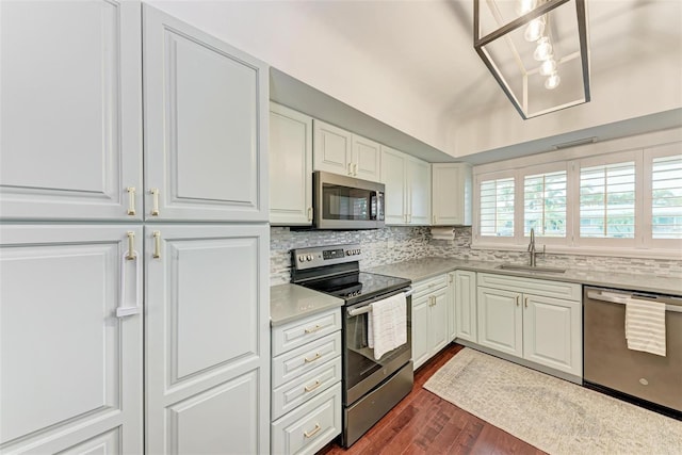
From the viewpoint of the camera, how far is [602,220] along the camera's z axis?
245 cm

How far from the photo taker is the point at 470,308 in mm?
2748

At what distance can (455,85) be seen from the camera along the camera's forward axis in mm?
2227

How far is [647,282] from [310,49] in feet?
9.64

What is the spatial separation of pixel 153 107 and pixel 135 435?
1.17 metres

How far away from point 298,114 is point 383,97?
2.26 ft

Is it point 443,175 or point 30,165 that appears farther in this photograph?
point 443,175

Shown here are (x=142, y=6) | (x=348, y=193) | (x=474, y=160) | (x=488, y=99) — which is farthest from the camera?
(x=474, y=160)

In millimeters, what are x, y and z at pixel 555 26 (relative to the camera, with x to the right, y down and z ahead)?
(1315, -1233, 1560)

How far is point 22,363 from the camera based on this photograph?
0.72 m

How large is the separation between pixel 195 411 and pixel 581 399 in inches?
106

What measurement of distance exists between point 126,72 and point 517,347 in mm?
3338

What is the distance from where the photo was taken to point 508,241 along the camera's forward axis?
9.88ft

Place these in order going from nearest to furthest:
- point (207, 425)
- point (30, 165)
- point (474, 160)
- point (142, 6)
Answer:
point (30, 165) < point (142, 6) < point (207, 425) < point (474, 160)

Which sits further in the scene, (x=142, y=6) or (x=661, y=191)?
(x=661, y=191)

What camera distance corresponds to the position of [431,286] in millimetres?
2418

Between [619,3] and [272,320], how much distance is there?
2559 mm

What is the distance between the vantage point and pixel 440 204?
3111mm

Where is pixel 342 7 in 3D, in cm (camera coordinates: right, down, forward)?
(1, -123, 142)

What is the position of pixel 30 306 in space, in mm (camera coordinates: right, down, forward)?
(-887, 225, 728)

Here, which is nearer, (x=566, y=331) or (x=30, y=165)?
(x=30, y=165)

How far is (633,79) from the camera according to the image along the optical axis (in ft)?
6.20

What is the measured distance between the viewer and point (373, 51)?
174 cm
